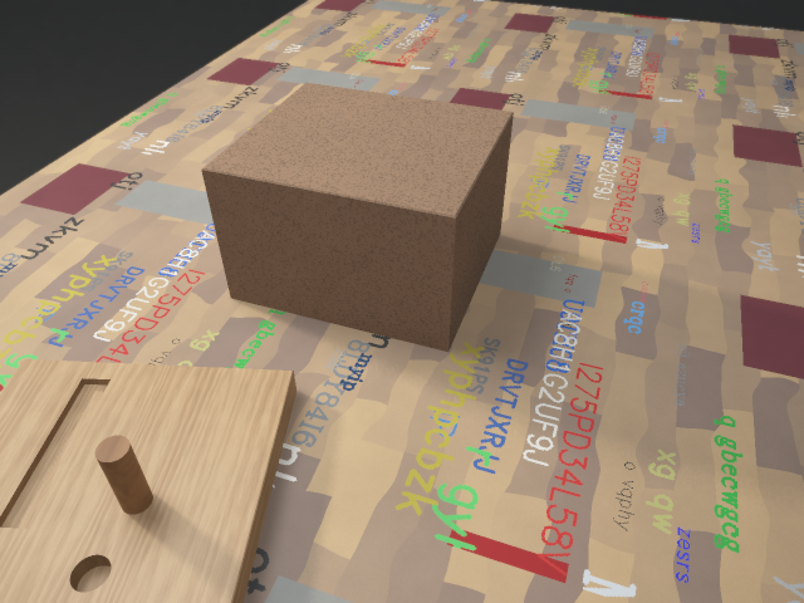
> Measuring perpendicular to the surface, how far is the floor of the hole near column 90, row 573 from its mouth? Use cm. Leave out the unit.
0.8
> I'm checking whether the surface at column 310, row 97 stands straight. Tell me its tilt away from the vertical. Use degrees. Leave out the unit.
90
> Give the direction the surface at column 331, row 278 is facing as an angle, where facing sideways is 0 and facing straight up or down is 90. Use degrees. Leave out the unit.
0
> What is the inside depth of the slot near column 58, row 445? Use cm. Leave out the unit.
0.4
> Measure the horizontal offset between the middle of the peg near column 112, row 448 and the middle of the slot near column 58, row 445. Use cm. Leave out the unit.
5.2
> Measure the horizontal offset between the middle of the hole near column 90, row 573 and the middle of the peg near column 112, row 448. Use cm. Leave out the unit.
3.2
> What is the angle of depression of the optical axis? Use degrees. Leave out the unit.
40
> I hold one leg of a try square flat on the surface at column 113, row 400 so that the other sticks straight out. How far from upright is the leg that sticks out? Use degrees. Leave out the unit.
0
